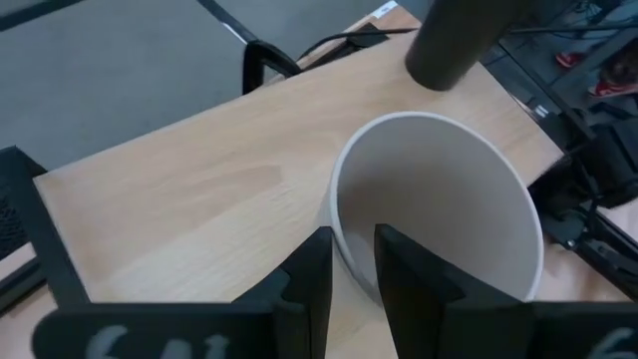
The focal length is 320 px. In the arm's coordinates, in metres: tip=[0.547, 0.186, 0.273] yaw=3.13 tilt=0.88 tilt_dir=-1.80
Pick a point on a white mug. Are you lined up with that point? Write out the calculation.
White mug: at (424, 179)
Spot straight below the gripper: (293, 295)
Error right in the picture ≈ 0.049 m
Error up in the picture ≈ 0.045 m
Picture right, in the arm's axes = (cos(yaw), sin(yaw)) = (cos(3.13), sin(3.13)) = (-1.000, 0.012)
Picture up, in the arm's axes = (-sin(yaw), cos(yaw)) = (-0.012, -1.000)
Move = error right × picture right + error up × picture up = 0.049 × (-1.000, 0.012) + 0.045 × (-0.012, -1.000) = (-0.050, -0.044) m
Goal = tip + move = (0.547, 0.186) + (-0.050, -0.044) = (0.497, 0.142) m
Length of the move = √((-0.050)² + (-0.044)²) = 0.067 m
Lined up (within 0.02 m)? 0.067 ≥ 0.02, so no
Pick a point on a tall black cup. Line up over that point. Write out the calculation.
Tall black cup: at (466, 24)
Spot straight below the gripper: (293, 295)
Error right in the picture ≈ 0.112 m
Error up in the picture ≈ 0.192 m
Picture right, in the arm's axes = (cos(yaw), sin(yaw)) = (cos(3.13), sin(3.13)) = (-1.000, 0.012)
Picture up, in the arm's axes = (-sin(yaw), cos(yaw)) = (-0.012, -1.000)
Move = error right × picture right + error up × picture up = 0.112 × (-1.000, 0.012) + 0.192 × (-0.012, -1.000) = (-0.114, -0.191) m
Goal = tip + move = (0.547, 0.186) + (-0.114, -0.191) = (0.433, -0.005) m
Length of the move = √((-0.114)² + (-0.191)²) = 0.222 m
Already lined up (within 0.02 m)? 0.222 ≥ 0.02, so no
